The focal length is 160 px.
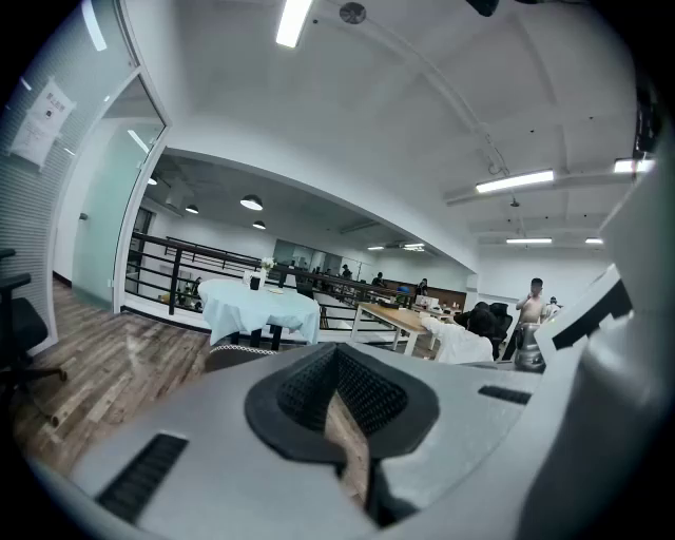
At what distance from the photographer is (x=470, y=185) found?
2818 mm

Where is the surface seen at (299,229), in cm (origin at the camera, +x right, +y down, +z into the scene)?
(-137.7, -148.6, 587.1)

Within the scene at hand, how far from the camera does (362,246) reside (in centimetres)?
655.9

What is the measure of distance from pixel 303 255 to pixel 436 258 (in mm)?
5416

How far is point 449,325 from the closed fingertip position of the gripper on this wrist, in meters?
1.595

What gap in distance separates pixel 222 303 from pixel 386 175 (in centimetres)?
309.8

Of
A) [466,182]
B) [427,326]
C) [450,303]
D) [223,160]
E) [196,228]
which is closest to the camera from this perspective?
[427,326]

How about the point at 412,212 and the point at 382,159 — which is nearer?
the point at 382,159

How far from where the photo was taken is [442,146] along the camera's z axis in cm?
215.6

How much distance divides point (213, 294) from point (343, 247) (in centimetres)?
577.0

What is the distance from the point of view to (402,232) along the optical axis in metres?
2.978

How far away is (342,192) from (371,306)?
1682 mm

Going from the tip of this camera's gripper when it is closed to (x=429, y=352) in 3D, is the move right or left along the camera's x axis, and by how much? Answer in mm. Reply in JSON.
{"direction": "right", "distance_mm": 1793}

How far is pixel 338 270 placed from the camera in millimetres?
6311

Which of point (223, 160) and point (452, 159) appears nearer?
point (223, 160)

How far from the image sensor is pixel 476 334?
1030 millimetres

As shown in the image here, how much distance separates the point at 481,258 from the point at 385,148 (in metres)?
5.451

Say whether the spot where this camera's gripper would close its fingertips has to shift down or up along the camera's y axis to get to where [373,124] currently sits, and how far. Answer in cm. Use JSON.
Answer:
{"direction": "up", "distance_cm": 248.4}

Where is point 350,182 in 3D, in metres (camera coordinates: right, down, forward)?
(0.239, -1.326, 2.286)

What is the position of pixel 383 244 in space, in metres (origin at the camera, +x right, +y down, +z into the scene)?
(2.007, -1.014, 6.436)

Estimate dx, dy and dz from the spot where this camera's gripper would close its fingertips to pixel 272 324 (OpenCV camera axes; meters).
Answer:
(-0.379, 0.279, 0.770)

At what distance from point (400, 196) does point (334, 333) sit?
278.1cm

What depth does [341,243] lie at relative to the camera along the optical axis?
640.5 centimetres

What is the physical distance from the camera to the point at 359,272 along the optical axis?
6.536 metres

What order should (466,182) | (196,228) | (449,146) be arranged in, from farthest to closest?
(196,228) > (466,182) > (449,146)

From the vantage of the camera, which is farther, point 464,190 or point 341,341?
point 464,190

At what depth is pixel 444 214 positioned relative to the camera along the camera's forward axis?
3.593 metres
